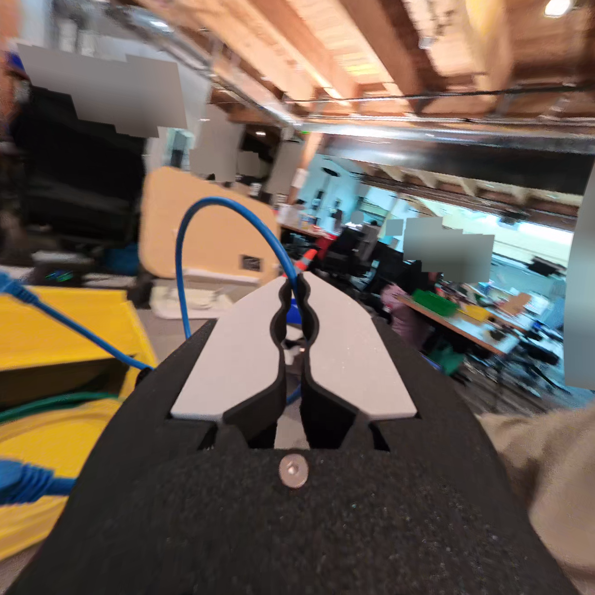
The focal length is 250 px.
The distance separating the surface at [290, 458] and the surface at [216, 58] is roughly 6394mm.
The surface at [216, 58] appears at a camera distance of 4507mm.
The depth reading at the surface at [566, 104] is 3009mm.
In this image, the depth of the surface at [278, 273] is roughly 990mm.
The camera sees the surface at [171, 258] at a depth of 532mm.
